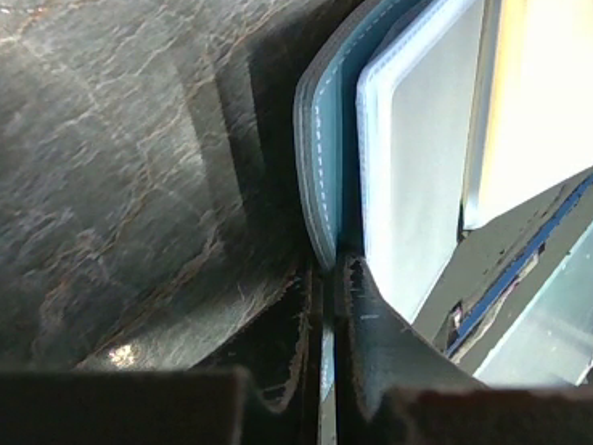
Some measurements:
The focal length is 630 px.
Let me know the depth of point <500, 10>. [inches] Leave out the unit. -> 6
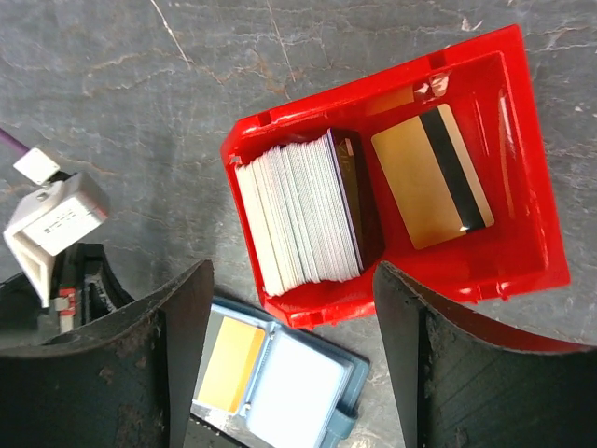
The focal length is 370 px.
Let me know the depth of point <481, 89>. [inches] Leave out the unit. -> 8
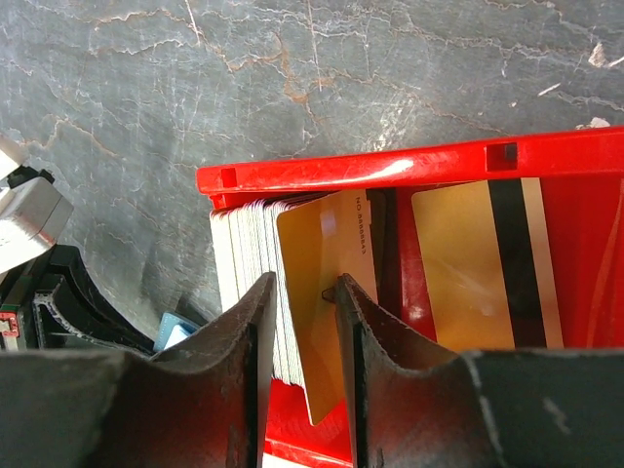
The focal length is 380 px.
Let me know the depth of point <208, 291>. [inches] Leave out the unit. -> 11
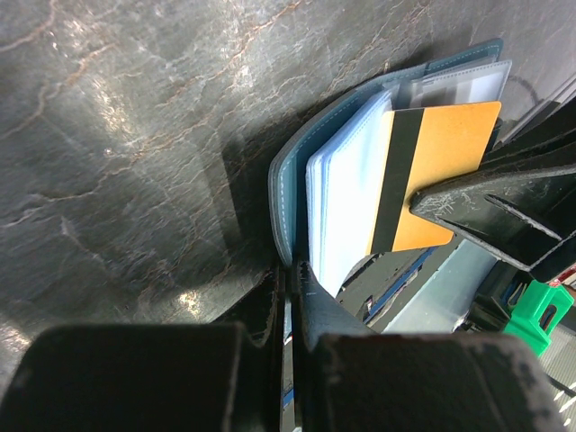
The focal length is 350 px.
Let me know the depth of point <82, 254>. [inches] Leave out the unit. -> 3
